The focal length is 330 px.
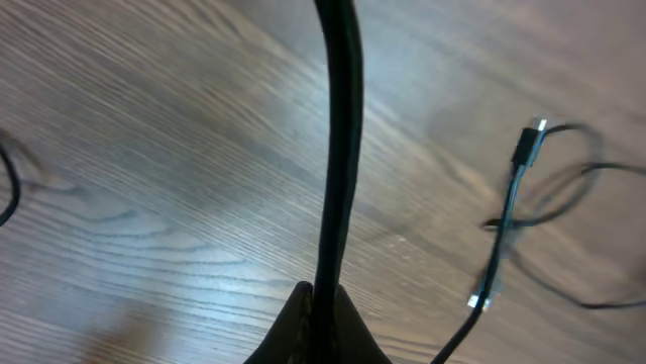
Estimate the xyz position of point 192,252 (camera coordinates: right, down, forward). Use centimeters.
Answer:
(-10.5, 5.5, 26.0)

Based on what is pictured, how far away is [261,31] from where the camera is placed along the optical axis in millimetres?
217

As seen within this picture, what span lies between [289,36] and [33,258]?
248 millimetres

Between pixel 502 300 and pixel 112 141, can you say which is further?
pixel 502 300

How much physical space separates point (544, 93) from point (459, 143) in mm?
79

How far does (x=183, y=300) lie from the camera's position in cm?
27.3

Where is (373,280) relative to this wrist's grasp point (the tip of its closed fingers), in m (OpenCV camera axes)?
(0.046, 0.055, 0.201)

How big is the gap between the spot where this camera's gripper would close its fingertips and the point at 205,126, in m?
0.175

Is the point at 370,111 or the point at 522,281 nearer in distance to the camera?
the point at 370,111

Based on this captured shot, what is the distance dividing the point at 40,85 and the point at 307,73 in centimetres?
17.1

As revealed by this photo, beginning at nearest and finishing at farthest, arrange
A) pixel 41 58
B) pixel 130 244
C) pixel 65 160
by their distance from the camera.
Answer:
pixel 41 58 < pixel 65 160 < pixel 130 244

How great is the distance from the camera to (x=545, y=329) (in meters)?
0.354

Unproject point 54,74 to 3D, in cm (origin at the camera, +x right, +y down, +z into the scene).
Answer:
(-17.1, -6.9, 20.6)

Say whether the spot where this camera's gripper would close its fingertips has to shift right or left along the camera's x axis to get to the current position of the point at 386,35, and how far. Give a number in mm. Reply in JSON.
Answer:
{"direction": "right", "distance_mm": 45}

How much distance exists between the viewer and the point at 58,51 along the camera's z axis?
0.664 feet

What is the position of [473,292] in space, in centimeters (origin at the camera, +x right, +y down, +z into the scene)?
(14.7, 10.8, 32.0)

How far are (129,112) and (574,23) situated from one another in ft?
1.093

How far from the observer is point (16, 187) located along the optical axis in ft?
0.734

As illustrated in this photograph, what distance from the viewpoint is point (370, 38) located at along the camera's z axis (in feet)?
0.752

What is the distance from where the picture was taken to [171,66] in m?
0.215

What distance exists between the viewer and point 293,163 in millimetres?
250

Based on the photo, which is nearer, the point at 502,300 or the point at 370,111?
the point at 370,111

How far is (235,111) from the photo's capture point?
0.758ft

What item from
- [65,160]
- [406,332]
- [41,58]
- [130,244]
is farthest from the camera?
[406,332]

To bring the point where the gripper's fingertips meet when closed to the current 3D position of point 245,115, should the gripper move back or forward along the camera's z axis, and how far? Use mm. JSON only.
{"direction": "forward", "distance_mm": 138}

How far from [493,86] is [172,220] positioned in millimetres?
269

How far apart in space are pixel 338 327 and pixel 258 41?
20.2cm
